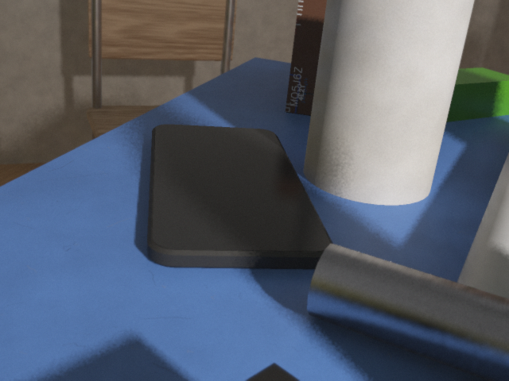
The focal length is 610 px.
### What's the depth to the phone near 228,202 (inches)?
It's roughly 11.1 in from the lens.

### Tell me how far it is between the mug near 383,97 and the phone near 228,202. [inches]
About 3.6 in apart.

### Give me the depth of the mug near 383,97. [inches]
Around 11.6 in.

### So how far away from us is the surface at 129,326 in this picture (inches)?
It's roughly 8.0 in from the lens.

